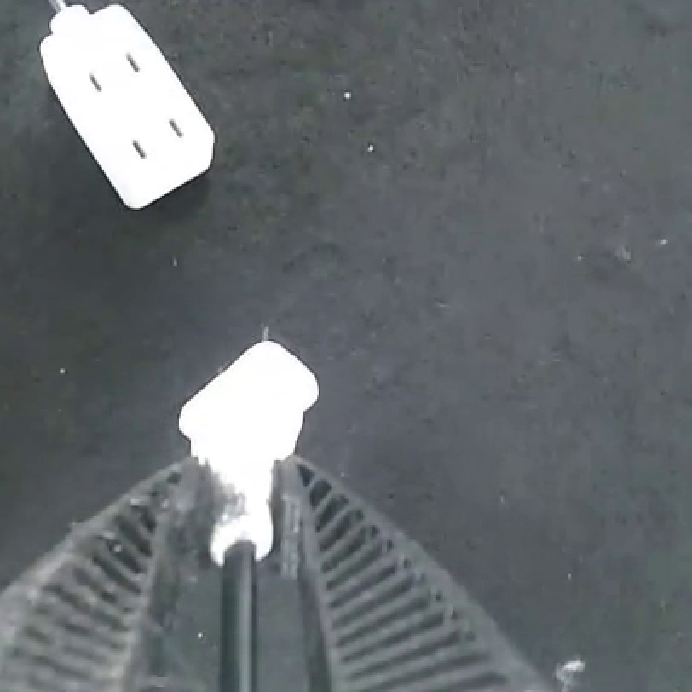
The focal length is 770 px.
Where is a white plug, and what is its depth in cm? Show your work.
Location: (147, 133)
Endpoints: (77, 127), (170, 67)
Span in pixels = sqrt((170 - 77)^2 + (127 - 67)^2) = 111 px
Physical span ≈ 3.1 cm
Depth = focal length * physical span / span in pixels = 770 * 3.1 / 111 = 21.5 cm
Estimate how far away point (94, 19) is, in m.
0.22
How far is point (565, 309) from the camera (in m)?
0.26
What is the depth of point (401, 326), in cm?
24.5
